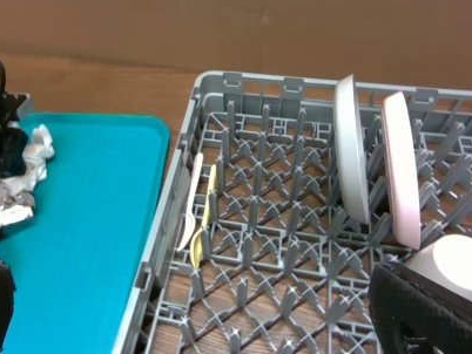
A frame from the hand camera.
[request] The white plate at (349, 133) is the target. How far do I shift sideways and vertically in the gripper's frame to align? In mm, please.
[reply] Right: 161 mm, down: 83 mm.
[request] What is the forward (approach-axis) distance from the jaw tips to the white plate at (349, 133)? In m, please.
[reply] 0.289 m.
